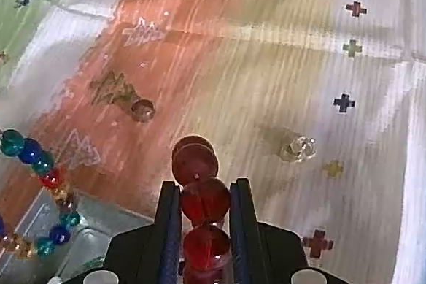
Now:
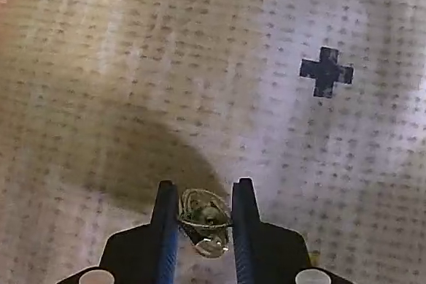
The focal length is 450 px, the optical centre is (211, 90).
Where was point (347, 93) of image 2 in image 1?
[351, 112]
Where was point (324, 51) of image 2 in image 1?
[342, 97]
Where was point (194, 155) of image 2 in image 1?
[292, 132]
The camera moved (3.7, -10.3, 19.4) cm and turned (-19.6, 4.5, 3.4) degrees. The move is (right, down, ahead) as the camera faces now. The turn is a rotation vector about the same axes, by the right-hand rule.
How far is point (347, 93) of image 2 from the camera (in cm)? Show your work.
Same point in image 1: (351, 112)
Lens distortion: too large to triangulate
Depth ~ 13.2 cm
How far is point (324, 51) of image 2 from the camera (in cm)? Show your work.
Same point in image 1: (342, 97)
Lens distortion: small
Corrected for the turn = (342, 97) rotated by (19.6, -4.5, -3.4) degrees = (306, -68)
Parallax in y = -68 - 51 = -119 px
Pixels from centre = -68 - 90 = -158 px
Depth = (focal length * move down - pixels from centre * move ahead) / parallax = (450 * (-10.3) - (-158) * 19.4) / (-119) = (-4635 - (-3065.2)) / (-119) = -1569.8 / (-119) = 13.2 cm
